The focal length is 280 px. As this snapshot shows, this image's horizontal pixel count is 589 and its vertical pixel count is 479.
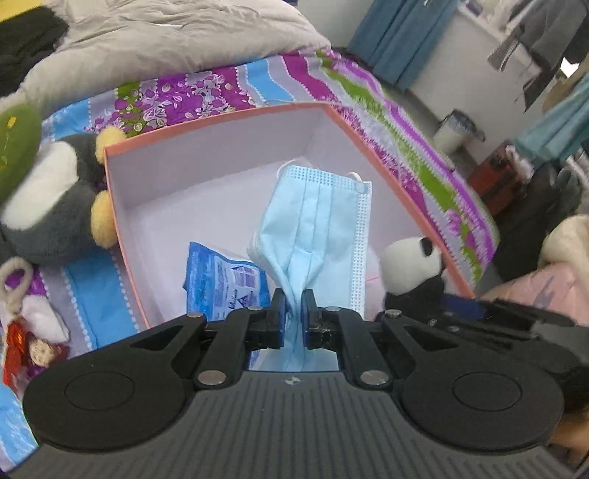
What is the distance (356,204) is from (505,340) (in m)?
0.136

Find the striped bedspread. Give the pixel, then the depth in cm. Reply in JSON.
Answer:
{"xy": [177, 92], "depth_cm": 43.7}

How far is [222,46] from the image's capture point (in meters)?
0.491

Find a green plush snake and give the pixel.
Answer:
[17,147]

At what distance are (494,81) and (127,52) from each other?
83.47 inches

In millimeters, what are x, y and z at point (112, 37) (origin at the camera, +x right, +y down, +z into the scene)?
(-365, -389, 356)

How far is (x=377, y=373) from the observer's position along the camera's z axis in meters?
0.060

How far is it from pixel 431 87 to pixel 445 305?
7.282 ft

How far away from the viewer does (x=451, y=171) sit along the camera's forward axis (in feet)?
1.969

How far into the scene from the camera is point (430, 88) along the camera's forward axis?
1.798m

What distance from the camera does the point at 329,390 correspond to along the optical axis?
2.18 inches

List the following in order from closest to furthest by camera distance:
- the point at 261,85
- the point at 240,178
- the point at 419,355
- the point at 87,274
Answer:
the point at 419,355
the point at 87,274
the point at 240,178
the point at 261,85

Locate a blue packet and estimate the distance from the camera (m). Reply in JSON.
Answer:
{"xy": [221, 284], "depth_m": 0.271}

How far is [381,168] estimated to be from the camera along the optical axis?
13.16 inches

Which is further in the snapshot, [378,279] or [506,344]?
[378,279]

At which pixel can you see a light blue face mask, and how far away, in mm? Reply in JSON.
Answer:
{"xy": [317, 228], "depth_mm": 180}

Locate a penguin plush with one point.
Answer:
(55, 199)

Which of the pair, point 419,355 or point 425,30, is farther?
point 425,30

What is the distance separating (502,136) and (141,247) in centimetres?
221.4

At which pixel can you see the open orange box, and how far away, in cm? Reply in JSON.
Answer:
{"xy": [217, 118], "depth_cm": 30.0}

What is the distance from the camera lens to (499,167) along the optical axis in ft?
3.867

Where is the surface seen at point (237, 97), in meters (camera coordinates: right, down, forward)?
(-0.111, -0.260, 0.484)

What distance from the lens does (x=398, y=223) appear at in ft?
1.113
